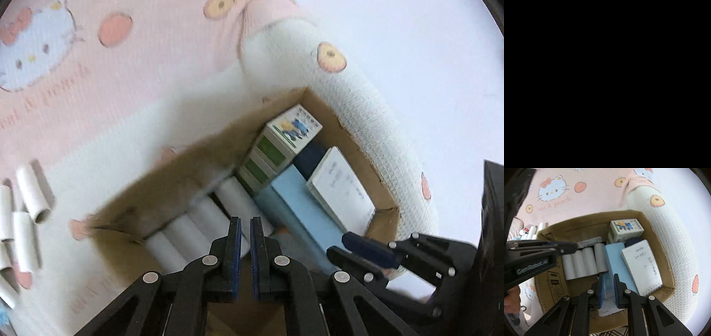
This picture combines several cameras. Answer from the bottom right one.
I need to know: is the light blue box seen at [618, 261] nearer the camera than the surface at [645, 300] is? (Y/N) N.
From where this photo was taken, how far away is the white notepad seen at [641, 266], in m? 0.160
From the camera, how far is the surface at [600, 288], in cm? 8.0
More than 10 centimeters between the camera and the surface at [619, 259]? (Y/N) Y.
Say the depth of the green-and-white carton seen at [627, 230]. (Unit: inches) 6.9
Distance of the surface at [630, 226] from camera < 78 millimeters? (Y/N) N.
